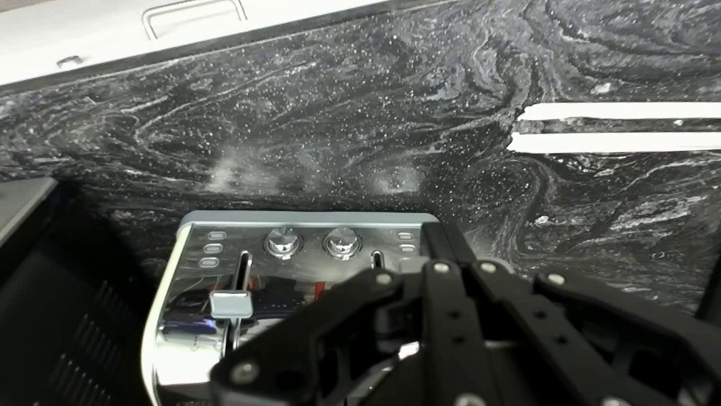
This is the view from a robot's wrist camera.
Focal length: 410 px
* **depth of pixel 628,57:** 36 centimetres
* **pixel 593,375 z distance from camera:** 8 centimetres
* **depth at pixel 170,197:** 42 centimetres
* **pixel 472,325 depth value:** 9 centimetres
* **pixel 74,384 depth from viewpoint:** 35 centimetres
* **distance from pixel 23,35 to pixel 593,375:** 43 centimetres
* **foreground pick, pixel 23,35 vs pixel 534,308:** pixel 534,308
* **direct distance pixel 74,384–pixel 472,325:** 39 centimetres
